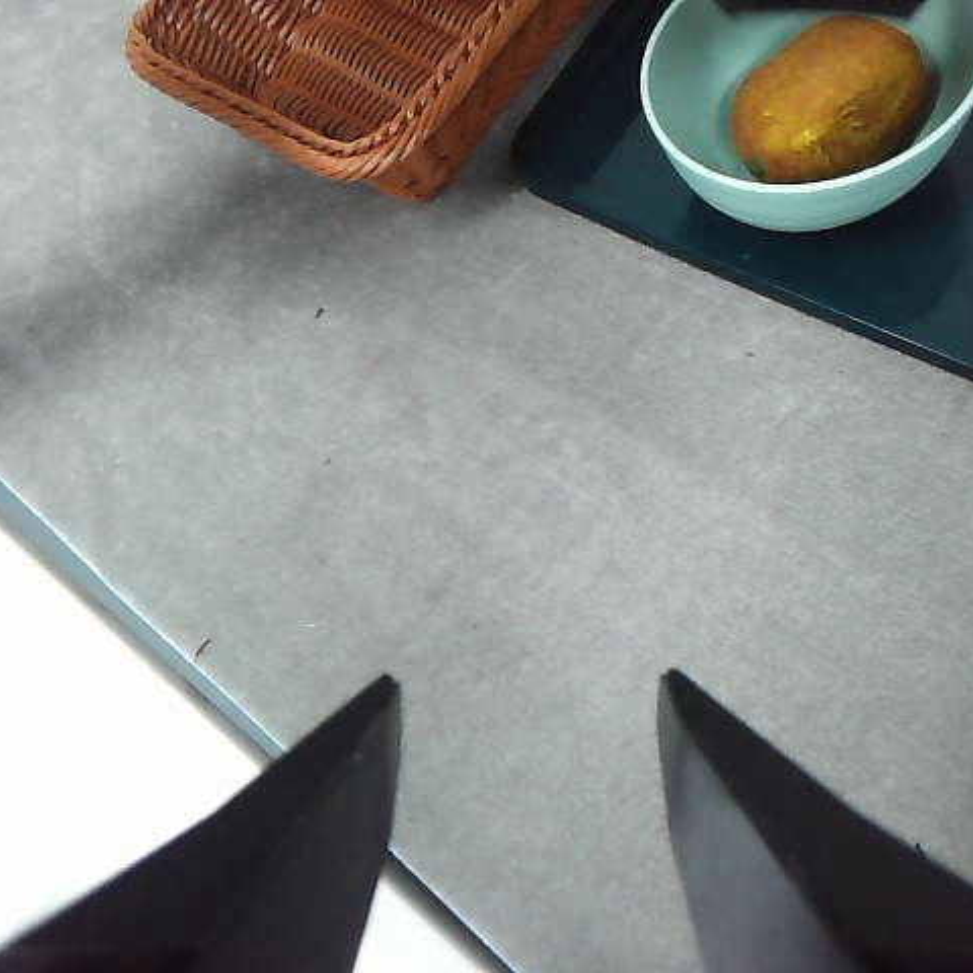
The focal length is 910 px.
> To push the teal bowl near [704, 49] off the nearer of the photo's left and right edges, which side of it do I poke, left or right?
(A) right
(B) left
(B) left
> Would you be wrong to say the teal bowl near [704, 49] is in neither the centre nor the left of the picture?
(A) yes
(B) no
(B) no
